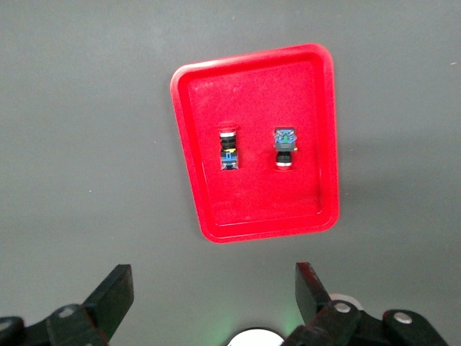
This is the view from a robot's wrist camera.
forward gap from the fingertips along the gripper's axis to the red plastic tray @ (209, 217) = 38.4 cm
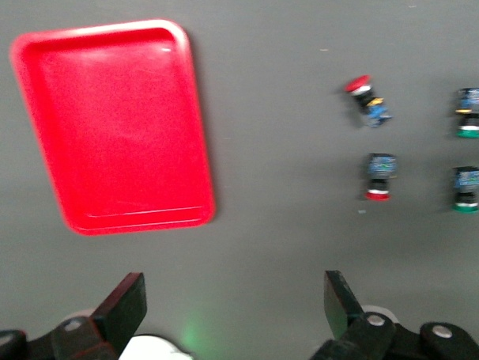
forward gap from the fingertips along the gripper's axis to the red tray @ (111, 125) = 35.6 cm
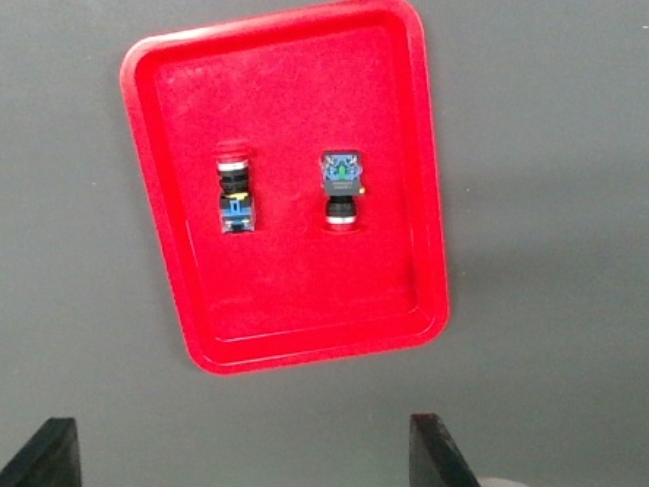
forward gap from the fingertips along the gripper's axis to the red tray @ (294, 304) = 41.9 cm
